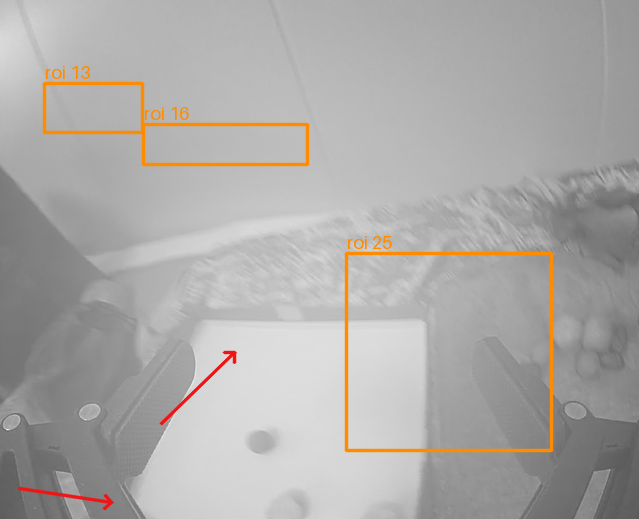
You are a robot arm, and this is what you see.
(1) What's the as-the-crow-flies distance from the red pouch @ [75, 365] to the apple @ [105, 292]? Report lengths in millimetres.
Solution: 160
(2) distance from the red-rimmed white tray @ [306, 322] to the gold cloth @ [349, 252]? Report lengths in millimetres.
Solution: 104
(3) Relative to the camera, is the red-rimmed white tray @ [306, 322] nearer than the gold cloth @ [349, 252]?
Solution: Yes
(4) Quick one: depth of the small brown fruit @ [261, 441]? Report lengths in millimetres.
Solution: 239
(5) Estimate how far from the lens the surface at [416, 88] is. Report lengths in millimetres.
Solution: 325
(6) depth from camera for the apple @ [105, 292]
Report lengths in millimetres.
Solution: 414
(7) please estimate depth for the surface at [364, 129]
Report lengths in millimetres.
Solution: 372
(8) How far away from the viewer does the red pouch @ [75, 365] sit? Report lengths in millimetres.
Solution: 277
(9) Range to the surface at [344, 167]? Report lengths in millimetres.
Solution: 414
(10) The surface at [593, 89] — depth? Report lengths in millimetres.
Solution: 264
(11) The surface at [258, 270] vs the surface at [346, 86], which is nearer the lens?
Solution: surface at [346, 86]
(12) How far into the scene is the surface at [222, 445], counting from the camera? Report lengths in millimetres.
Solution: 258
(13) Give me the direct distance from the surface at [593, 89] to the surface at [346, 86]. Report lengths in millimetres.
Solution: 320
